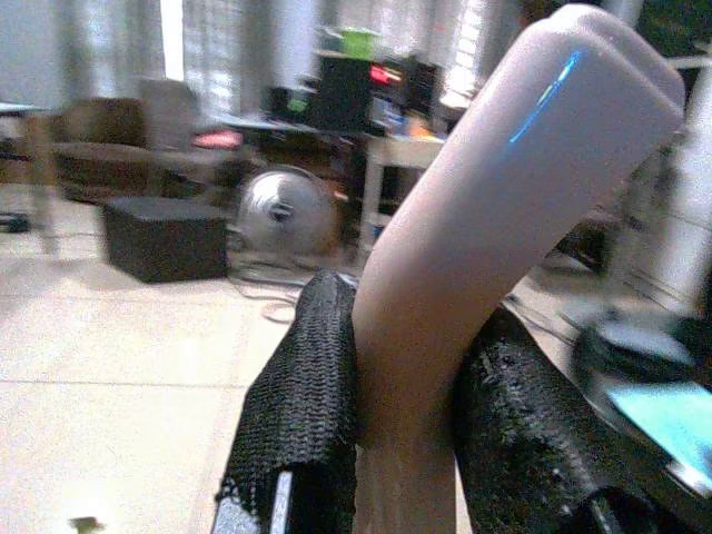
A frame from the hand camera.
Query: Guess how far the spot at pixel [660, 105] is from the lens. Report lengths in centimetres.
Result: 6 cm
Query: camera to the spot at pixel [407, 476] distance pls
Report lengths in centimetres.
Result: 8 cm
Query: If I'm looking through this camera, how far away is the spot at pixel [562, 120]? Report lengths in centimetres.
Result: 6 cm
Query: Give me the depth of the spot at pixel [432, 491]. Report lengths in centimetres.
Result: 8 cm
